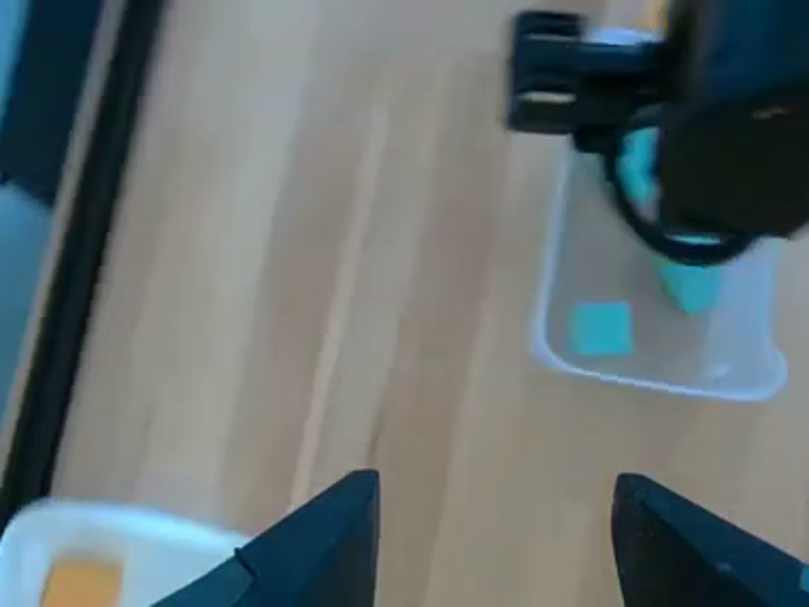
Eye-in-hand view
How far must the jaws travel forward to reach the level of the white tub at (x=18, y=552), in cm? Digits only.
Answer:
20
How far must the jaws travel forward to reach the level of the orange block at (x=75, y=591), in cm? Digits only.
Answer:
23
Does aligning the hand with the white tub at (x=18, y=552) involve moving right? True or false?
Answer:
False.
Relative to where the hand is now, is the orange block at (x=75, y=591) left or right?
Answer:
left
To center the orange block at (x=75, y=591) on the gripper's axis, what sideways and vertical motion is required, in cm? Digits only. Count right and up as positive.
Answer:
(-21, -18)
